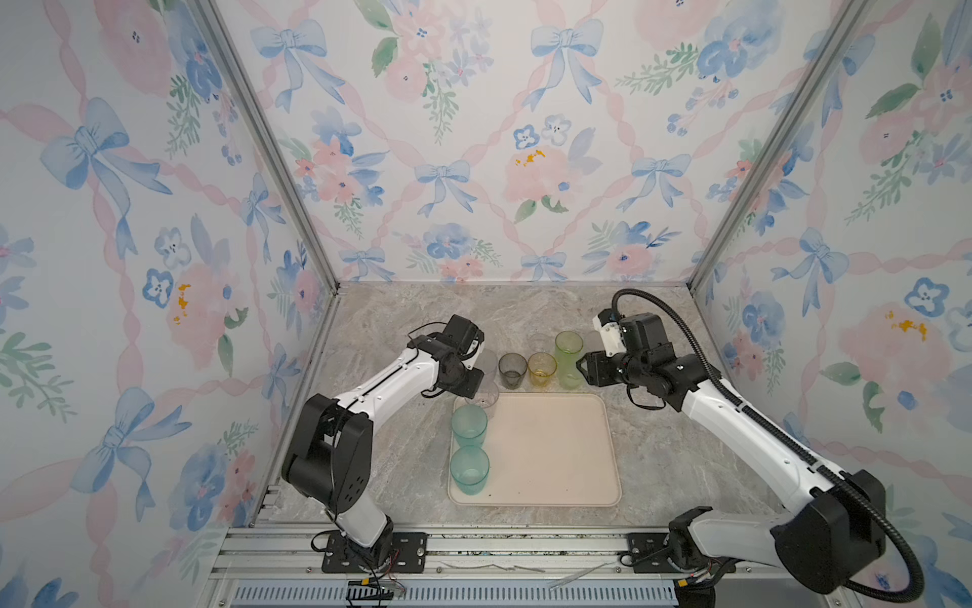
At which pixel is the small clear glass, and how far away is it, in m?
(540, 343), 1.077 m
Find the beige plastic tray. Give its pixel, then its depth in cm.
(544, 450), 90.3 cm
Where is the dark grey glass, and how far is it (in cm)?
(513, 366), 101.6 cm
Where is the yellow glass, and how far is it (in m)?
(540, 369), 1.014 m
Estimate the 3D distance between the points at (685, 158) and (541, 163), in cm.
36.6
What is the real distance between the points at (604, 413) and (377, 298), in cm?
76.3
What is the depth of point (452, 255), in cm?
120.1
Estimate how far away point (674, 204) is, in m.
1.072
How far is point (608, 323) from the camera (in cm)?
73.6
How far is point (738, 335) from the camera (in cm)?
107.4
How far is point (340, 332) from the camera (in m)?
1.129
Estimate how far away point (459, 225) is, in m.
1.118
